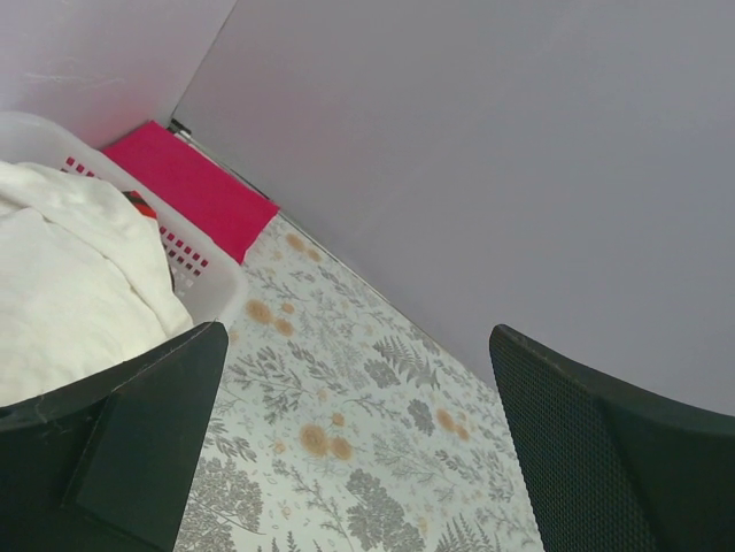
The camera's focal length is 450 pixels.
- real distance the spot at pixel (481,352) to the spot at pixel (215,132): 0.652 metres
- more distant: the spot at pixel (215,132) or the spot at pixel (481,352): The spot at pixel (481,352)
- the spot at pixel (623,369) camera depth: 0.875 metres
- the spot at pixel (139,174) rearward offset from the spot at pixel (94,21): 0.209 metres
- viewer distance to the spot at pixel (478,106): 0.682 metres
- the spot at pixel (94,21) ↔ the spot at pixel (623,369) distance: 0.982 metres
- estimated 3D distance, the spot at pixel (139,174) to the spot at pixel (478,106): 0.501 metres
